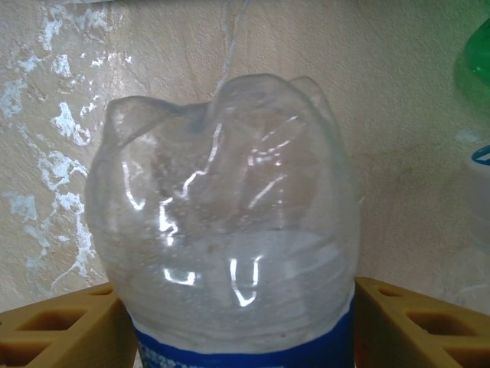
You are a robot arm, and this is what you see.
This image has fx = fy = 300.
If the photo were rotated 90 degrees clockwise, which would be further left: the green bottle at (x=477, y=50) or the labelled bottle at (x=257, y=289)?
the labelled bottle
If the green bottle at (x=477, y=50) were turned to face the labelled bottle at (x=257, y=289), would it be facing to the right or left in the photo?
left
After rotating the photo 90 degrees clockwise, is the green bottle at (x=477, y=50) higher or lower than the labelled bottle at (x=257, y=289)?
lower
